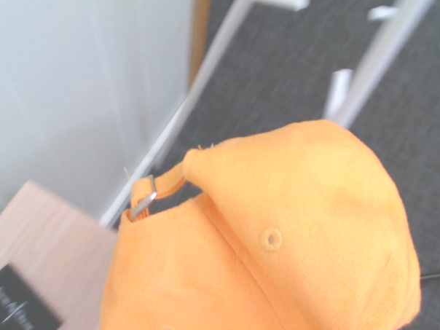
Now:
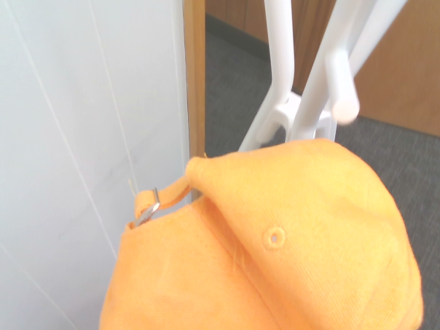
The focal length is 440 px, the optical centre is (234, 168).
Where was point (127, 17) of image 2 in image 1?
out of view
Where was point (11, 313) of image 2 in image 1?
out of view
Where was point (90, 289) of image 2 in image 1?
[74, 114]
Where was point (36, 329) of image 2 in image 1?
[9, 157]
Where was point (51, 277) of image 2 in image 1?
[18, 77]
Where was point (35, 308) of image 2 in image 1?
[2, 122]
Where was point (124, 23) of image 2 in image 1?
out of view
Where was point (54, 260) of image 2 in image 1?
[19, 46]
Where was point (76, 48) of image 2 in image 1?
out of view
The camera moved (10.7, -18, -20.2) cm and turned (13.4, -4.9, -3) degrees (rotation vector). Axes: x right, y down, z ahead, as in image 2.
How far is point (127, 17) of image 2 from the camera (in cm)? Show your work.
Same point in image 1: out of view, so can't triangulate
Estimated depth ≈ 60.5 cm
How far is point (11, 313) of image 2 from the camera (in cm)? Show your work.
Same point in image 1: out of view, so can't triangulate
Estimated depth ≈ 71.1 cm
